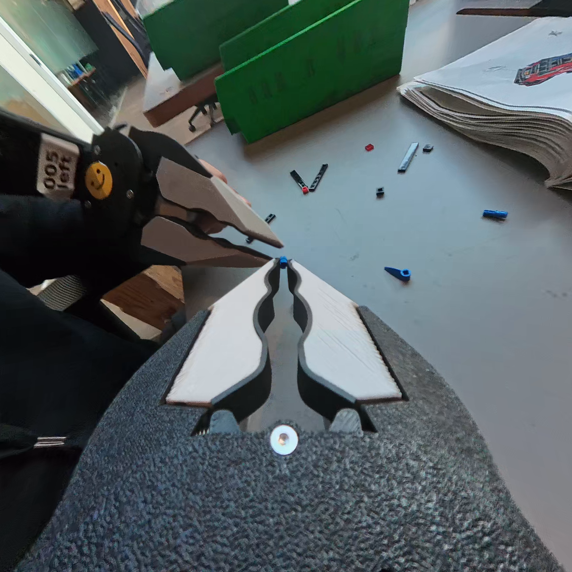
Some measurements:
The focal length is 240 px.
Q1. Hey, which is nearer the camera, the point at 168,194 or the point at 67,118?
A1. The point at 168,194, by the look of it.

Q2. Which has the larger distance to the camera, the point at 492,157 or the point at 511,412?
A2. Probably the point at 492,157.

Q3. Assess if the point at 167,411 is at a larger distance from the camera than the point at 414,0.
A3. nope

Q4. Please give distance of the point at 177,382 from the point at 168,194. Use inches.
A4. They're about 5.6 inches apart.

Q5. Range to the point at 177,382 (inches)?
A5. Somewhere near 2.6 inches.

